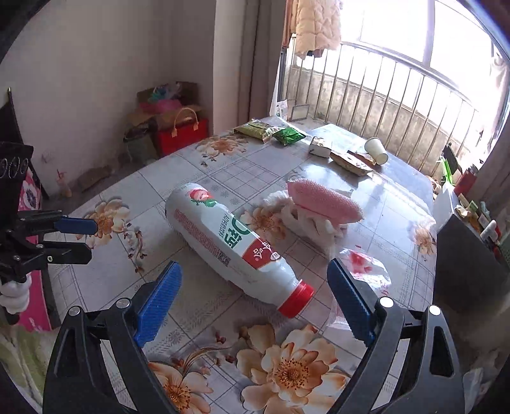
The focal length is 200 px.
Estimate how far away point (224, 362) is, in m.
0.151
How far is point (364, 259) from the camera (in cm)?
21.8
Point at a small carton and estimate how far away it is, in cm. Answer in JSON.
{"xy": [320, 147], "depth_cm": 42.8}
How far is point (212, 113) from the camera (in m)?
1.106
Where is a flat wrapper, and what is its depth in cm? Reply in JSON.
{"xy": [351, 160], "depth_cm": 41.3}
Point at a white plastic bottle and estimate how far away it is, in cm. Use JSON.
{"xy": [223, 235], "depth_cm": 19.3}
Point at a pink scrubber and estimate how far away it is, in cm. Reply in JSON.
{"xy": [322, 200], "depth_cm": 22.8}
